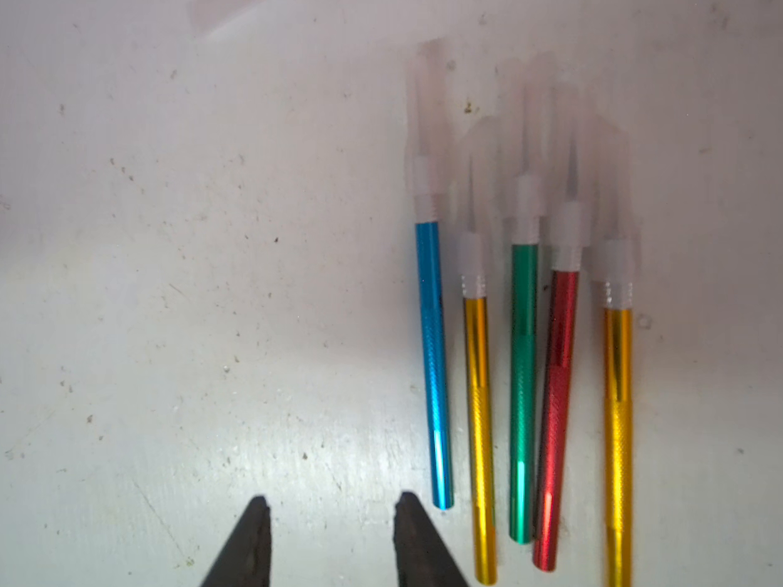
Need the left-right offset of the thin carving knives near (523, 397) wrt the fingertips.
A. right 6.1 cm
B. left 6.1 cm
A
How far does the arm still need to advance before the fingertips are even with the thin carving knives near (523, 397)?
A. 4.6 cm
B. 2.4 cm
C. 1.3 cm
A
